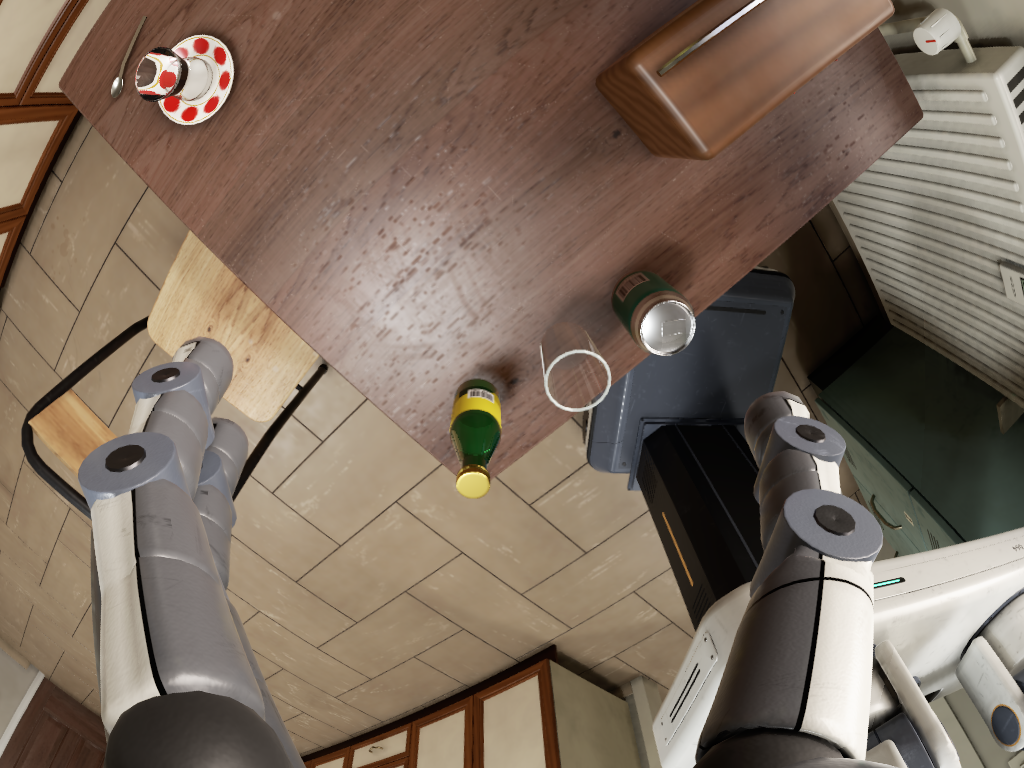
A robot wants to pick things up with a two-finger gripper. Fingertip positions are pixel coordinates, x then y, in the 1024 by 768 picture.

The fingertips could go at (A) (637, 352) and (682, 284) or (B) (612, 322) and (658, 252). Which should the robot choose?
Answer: A

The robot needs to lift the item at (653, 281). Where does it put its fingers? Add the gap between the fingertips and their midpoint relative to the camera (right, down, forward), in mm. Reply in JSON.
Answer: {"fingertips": [[624, 345], [688, 285]], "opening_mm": 88, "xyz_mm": [141, -67, 500]}

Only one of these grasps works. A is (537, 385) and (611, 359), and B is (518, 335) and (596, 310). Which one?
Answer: A

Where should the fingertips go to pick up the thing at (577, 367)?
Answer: [[534, 382], [612, 354]]

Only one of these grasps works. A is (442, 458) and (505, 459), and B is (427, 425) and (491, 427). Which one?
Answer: A

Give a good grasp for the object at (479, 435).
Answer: [[446, 458], [501, 460]]

